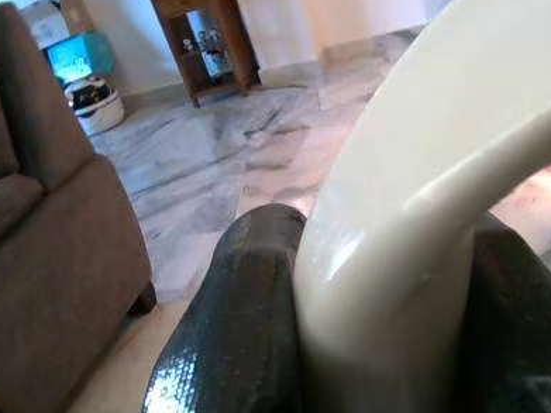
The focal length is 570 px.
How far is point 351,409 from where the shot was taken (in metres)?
0.068

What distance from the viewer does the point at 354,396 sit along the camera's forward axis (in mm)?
67

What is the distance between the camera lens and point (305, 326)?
0.069 m

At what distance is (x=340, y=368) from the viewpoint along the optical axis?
0.066 m

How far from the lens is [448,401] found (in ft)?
0.222
